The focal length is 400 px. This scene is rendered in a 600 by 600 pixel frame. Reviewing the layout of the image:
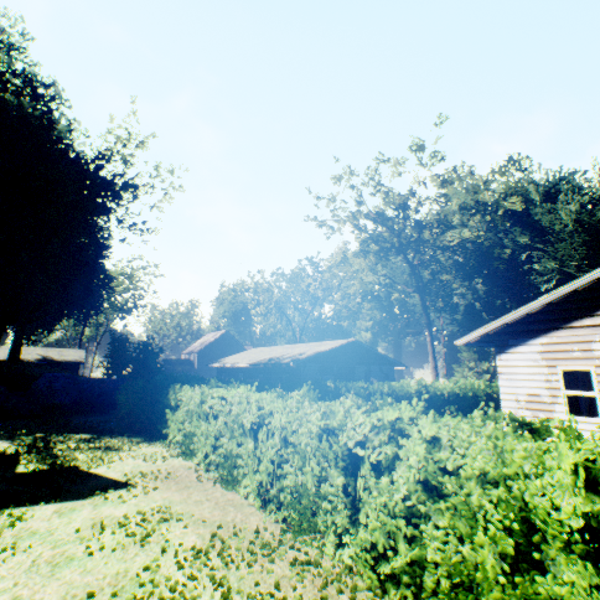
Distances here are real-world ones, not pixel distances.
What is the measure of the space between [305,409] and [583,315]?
9776mm

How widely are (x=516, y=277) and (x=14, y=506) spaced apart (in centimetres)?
7658

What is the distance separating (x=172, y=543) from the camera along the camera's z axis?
23.5 ft

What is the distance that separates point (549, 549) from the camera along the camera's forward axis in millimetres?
4145

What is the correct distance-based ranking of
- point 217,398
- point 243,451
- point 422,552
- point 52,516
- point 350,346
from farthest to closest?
point 350,346
point 217,398
point 243,451
point 52,516
point 422,552

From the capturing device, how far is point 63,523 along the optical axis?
25.9 ft

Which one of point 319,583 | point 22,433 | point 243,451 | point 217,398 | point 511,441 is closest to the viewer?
point 511,441

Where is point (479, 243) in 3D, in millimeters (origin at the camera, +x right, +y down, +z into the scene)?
(30567, -9837, 67911)

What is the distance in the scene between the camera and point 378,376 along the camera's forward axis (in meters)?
37.2

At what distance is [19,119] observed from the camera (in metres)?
31.7

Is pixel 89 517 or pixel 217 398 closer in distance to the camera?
pixel 89 517

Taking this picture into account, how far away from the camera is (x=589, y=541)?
490cm

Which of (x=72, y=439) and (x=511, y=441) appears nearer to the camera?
(x=511, y=441)

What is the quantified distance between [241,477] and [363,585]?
5.14 m

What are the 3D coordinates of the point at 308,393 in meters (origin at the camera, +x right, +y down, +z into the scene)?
(0.20, 2.43, 10.74)

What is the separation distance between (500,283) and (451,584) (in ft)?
220

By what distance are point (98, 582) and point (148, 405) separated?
549 inches

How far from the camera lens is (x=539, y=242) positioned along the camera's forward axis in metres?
60.0

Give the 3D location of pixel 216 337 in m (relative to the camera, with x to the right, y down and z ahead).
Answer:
(-15.70, 6.83, 74.71)

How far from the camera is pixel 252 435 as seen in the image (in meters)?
10.1

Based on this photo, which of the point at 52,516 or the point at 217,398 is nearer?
the point at 52,516

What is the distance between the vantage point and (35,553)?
6615 mm

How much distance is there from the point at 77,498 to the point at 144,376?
19.7 m
